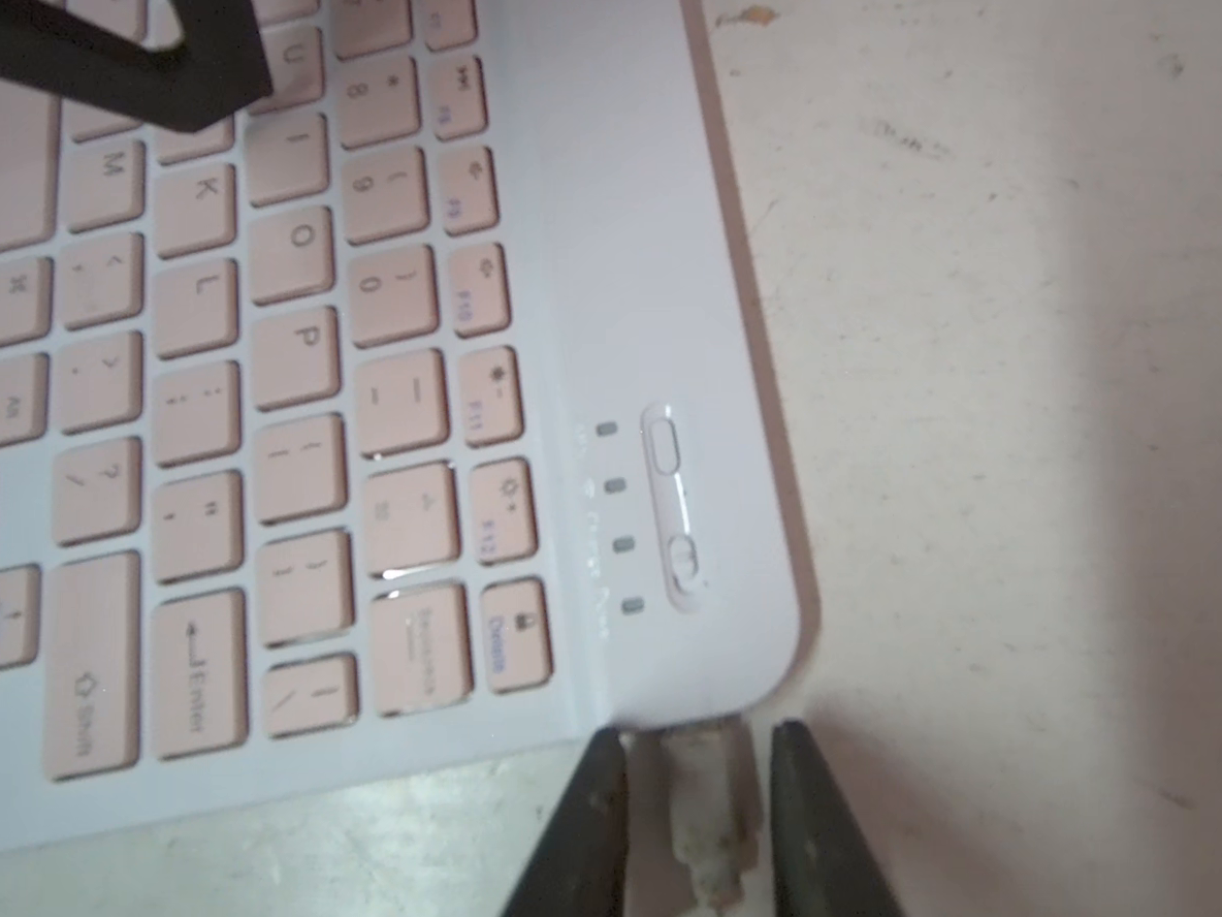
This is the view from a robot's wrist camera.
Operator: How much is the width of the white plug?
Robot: 0.011 m
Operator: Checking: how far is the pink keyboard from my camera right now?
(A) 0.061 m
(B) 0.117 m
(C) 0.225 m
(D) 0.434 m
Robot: B
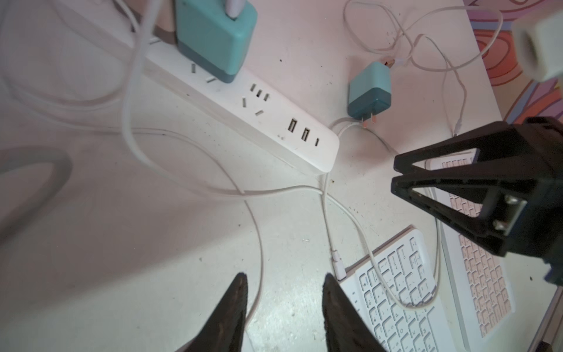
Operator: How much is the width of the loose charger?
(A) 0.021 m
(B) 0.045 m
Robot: B
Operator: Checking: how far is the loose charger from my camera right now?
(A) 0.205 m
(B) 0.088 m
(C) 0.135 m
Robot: A
